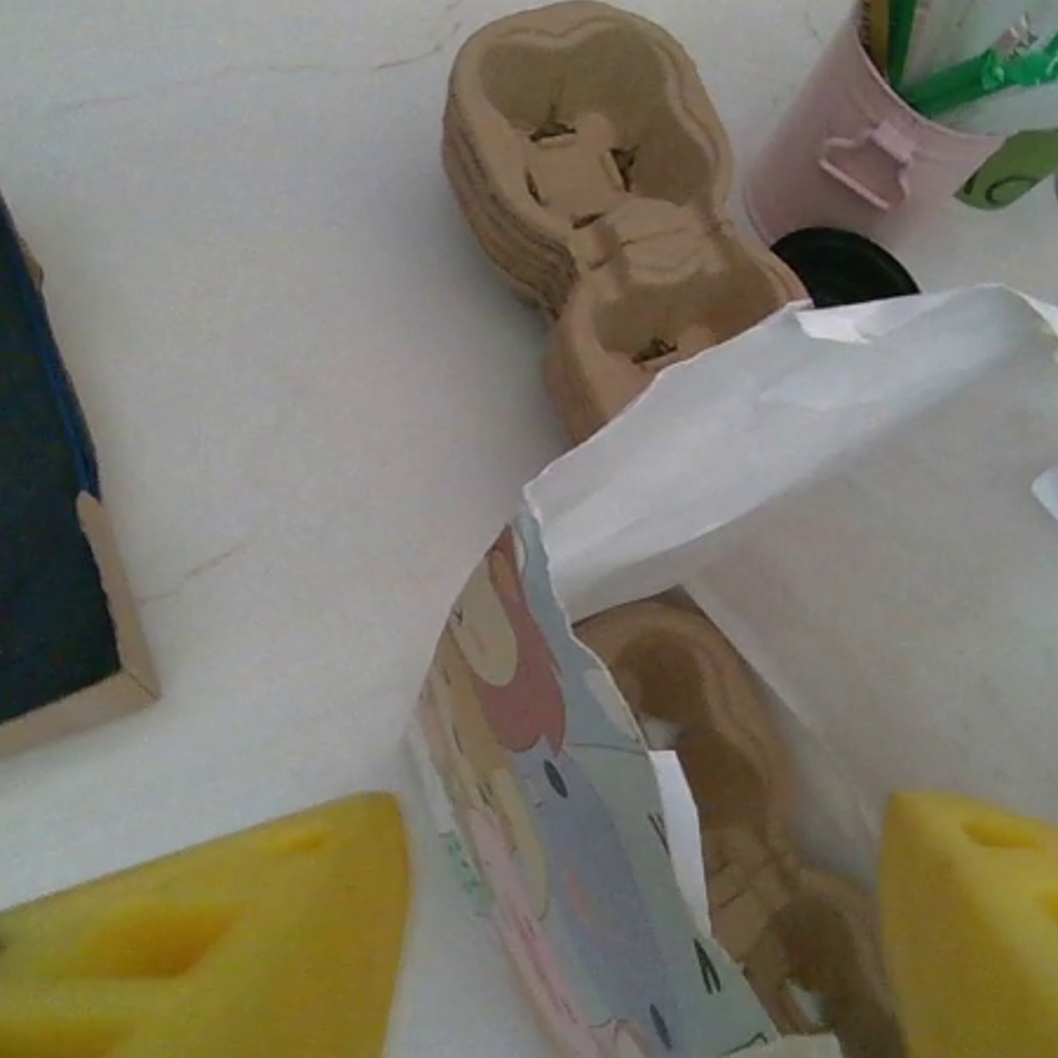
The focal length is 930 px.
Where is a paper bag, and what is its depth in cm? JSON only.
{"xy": [916, 498], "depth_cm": 21.4}
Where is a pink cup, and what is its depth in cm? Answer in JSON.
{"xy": [852, 158], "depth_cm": 40.9}
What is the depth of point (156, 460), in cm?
35.3
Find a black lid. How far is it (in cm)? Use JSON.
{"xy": [843, 268], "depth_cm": 44.8}
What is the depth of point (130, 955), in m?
0.071
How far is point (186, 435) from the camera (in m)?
0.360
